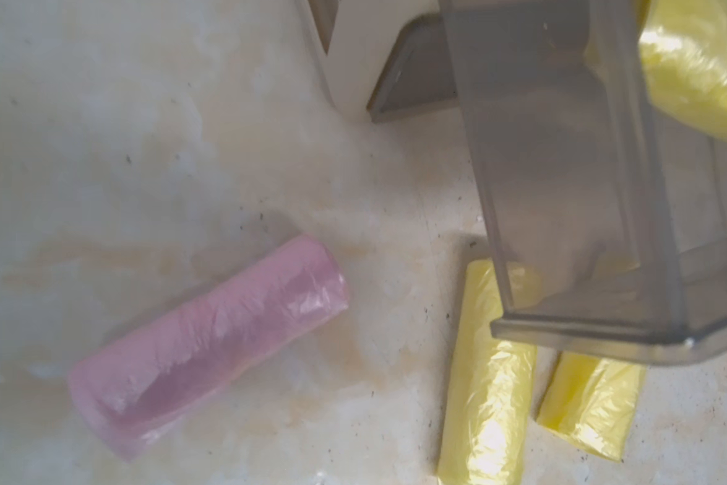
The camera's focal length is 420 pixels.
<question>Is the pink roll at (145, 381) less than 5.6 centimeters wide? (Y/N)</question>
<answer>Y.</answer>
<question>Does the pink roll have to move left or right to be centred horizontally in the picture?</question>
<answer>Right.</answer>
